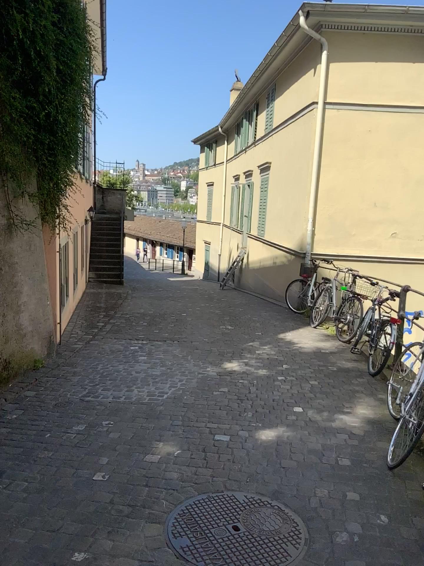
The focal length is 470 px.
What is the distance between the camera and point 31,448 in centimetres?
316

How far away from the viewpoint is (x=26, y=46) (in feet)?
14.3

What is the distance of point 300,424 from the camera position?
370cm

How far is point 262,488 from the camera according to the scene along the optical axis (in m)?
2.75

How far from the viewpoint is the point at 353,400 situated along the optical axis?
428cm

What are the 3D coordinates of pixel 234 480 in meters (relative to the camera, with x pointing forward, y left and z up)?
(2.83, -0.13, -1.19)

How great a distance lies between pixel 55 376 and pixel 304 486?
115 inches

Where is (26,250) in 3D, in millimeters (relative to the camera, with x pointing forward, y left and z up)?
(4863, 1927, 325)

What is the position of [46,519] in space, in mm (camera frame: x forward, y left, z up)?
(2371, 839, -1200)

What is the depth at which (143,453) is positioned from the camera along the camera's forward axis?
314 centimetres

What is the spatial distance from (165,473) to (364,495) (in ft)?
3.85

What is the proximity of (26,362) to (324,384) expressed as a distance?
119 inches

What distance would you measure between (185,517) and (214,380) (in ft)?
7.88

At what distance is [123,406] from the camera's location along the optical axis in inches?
157

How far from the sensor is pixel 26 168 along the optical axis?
4.52 m

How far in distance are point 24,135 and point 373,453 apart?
4.12 meters

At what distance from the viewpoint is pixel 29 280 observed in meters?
4.91

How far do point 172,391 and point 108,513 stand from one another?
2.00 m
